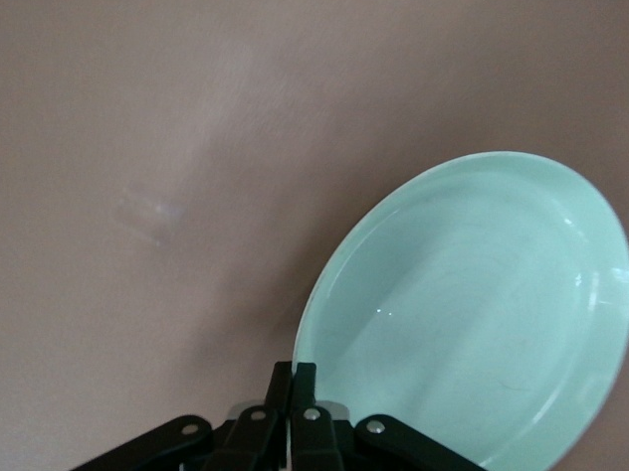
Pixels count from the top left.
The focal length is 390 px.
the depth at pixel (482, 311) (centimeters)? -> 19.8 cm
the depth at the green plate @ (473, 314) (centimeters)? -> 19.8 cm
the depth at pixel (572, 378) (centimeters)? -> 20.4 cm
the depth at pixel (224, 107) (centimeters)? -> 17.4 cm
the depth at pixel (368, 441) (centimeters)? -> 10.3 cm
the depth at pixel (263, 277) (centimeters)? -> 19.0 cm
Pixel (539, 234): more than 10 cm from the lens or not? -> Yes
